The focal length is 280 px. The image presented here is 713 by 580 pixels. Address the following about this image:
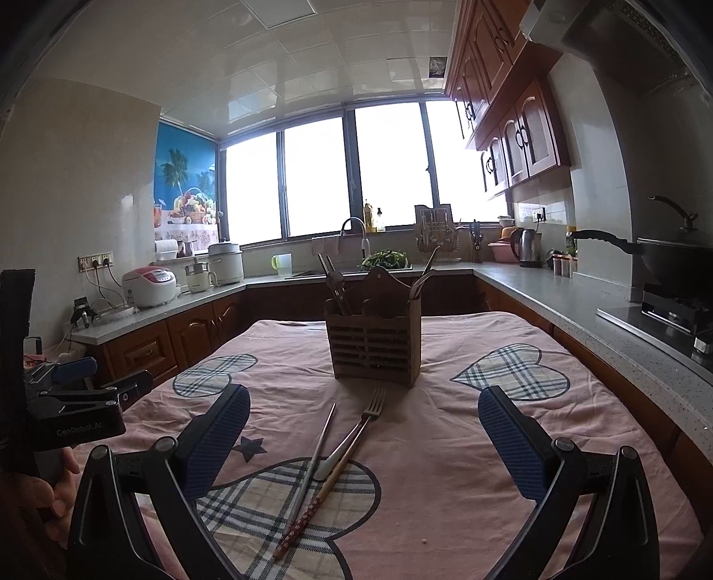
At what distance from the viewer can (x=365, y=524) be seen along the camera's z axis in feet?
0.595

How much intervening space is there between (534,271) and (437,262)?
2.392ft

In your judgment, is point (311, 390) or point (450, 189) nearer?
point (311, 390)

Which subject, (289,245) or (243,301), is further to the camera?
(289,245)

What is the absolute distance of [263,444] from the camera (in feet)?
0.960

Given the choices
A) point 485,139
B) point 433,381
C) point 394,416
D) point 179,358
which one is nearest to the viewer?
point 394,416

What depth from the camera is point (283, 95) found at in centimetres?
166.9

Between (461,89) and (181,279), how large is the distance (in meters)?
2.349

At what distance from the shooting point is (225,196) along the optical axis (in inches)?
92.58

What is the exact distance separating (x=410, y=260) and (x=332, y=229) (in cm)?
76.6

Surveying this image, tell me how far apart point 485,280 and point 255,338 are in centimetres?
99.9

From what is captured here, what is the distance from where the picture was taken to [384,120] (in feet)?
6.559

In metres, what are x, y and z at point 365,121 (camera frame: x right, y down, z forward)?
(0.028, -1.627, 2.030)

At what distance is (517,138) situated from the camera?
1.016 m

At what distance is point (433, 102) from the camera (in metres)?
1.870

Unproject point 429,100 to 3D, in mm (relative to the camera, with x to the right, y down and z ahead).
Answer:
(583, -1782, 1833)

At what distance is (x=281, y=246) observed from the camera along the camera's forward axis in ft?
7.203

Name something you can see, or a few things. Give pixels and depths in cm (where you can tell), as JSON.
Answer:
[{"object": "stove", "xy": [674, 311]}, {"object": "metal chopstick", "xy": [308, 474], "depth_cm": 24.3}, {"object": "brown slatted wooden utensil holder", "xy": [372, 348], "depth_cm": 43.2}]
